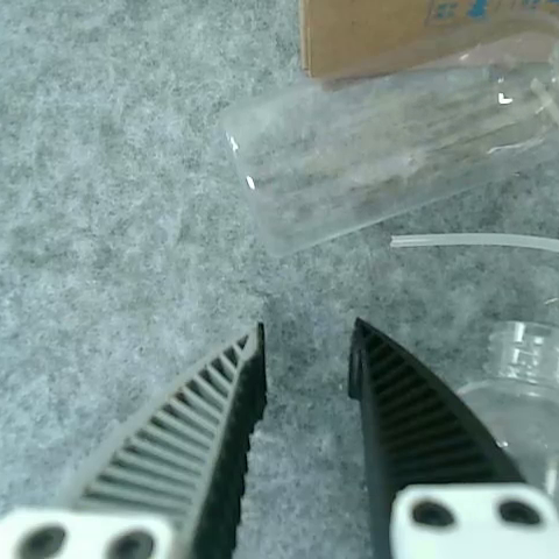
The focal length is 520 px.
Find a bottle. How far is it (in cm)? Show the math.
Pixel: (465, 107)
Endpoints: (415, 43), (466, 188)
Apparent span = √((466 − 415)² + (188 − 43)²) = 154 px
Real span ≈ 5.3 cm
Depth = focal length × real span ÷ apparent span = 520 × 5.3 ÷ 154 = 17.9 cm
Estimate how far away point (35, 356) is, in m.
0.174
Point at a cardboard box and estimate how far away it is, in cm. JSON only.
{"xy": [342, 32], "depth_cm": 16.8}
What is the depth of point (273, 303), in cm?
17.3
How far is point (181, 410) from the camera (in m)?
0.104
